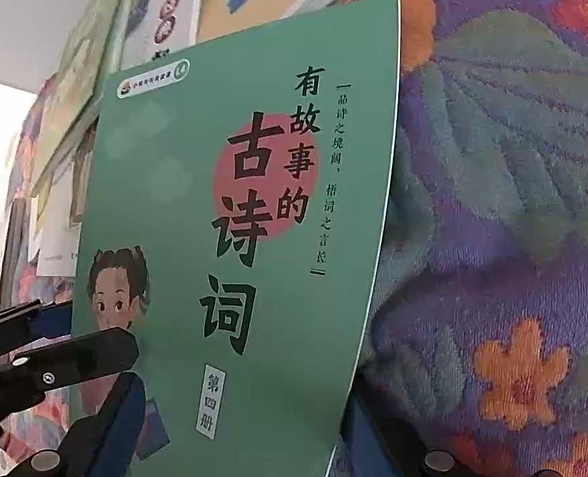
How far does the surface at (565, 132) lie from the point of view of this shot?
Approx. 8.6 cm.
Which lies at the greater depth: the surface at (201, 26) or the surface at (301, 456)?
The surface at (201, 26).
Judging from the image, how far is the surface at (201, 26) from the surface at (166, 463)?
Approx. 21.4 cm.
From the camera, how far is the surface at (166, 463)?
Approx. 14.6 cm.
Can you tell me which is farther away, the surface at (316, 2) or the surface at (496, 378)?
The surface at (316, 2).
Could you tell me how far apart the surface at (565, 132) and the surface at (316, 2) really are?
Approx. 11.0 cm.
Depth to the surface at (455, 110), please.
Approx. 10.9 cm.
